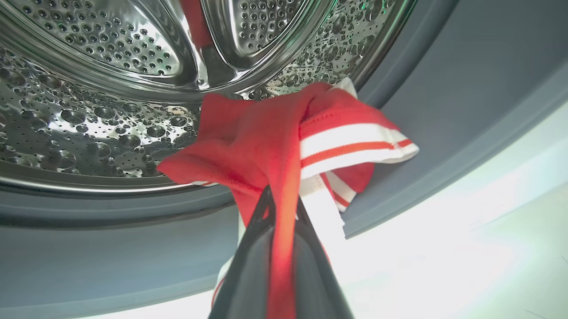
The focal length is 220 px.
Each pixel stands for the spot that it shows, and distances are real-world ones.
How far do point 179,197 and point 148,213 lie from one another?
2.3cm

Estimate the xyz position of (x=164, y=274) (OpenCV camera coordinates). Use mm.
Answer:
(-71, 70, 129)

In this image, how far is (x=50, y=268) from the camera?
111 millimetres

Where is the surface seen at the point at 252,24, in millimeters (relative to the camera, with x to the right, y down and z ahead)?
(-47, -219, 342)

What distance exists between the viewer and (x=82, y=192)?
15.6cm

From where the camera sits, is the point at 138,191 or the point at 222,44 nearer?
the point at 138,191

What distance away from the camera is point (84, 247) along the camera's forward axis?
4.97 inches

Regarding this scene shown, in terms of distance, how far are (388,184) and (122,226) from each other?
0.173 m

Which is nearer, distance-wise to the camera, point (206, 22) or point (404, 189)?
point (404, 189)

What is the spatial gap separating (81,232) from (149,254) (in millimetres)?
47

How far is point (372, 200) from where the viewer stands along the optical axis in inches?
4.47

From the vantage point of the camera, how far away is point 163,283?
4.98 inches

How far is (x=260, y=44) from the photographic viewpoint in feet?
1.216

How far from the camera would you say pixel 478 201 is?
0.136m

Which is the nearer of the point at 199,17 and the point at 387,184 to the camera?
the point at 387,184

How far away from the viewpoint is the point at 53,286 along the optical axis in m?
0.108

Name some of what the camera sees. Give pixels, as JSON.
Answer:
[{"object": "steel drum", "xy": [89, 119]}, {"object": "grey gasket", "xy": [443, 111]}]
